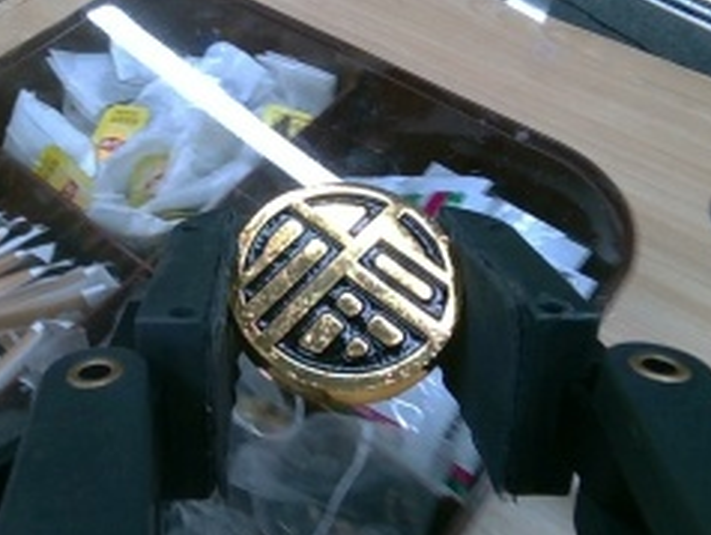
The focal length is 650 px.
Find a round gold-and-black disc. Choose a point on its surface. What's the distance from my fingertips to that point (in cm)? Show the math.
Where the fingertips would meet: at (331, 250), depth ≈ 11.2 cm
Round gold-and-black disc: at (345, 291), depth ≈ 8.9 cm
Forward = object depth - fingertip depth = 8.9 - 11.2 = -2.3 cm
Right of the fingertips ≈ 0.0 cm
Down from the fingertips ≈ 0.4 cm
Total distance = √(forward² + right² + down²) = √((-2.3)² + 0.0² + 0.4²) = 2.3 cm
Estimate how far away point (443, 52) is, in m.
0.368
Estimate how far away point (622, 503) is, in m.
0.064
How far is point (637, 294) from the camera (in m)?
0.264
